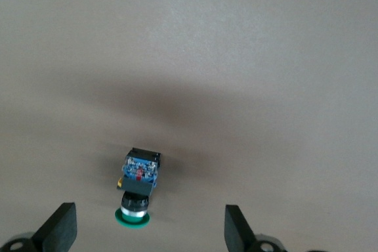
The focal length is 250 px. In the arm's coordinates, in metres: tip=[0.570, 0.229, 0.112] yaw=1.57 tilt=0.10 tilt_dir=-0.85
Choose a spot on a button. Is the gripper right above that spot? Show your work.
Button: at (137, 185)
Spot straight below the gripper: (166, 153)
Offset right in the picture: about -0.028 m
Offset up in the picture: about -0.025 m
Picture right, in the arm's axes = (cos(yaw), sin(yaw)) = (cos(1.57), sin(1.57)) = (0.001, 1.000)
Picture up, in the arm's axes = (-sin(yaw), cos(yaw)) = (-1.000, 0.001)
Move = offset right * picture right + offset up * picture up = -0.028 * (0.001, 1.000) + (-0.025) * (-1.000, 0.001) = (0.025, -0.028) m
New position = tip + move = (0.570, 0.229) + (0.025, -0.028) = (0.595, 0.201) m
Distance to move = sqrt(0.025^2 + (-0.028)^2) = 0.038 m
Lined up (within 0.02 m)? 0.038 >= 0.02, so no
